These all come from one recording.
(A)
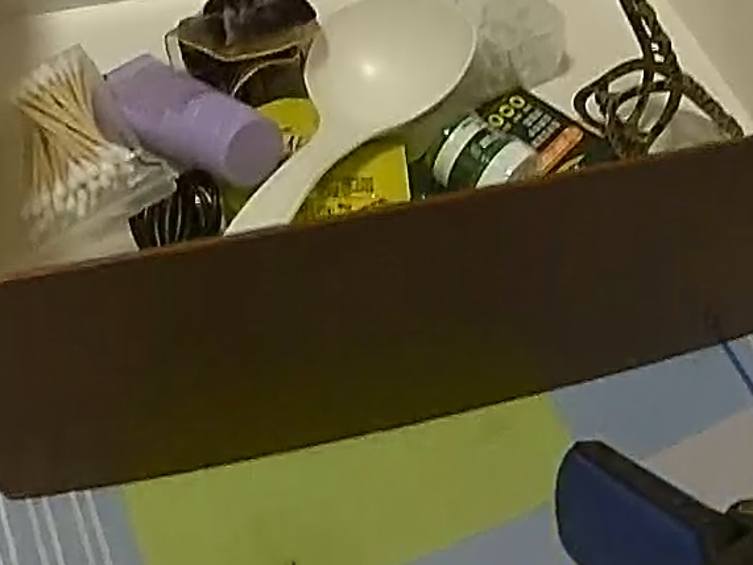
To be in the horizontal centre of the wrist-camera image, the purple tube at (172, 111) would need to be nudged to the right.
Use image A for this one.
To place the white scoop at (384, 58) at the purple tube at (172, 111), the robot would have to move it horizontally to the left in the image.
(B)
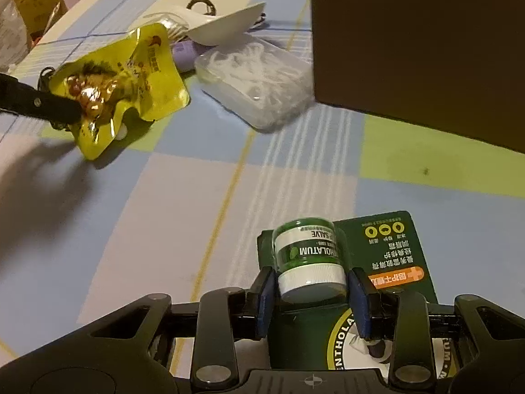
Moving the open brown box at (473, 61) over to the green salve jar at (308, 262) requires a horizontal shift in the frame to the left.
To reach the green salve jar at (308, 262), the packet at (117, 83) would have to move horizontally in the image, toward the right.
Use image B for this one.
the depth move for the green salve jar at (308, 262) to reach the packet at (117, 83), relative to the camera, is farther
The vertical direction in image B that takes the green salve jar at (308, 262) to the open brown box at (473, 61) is up.
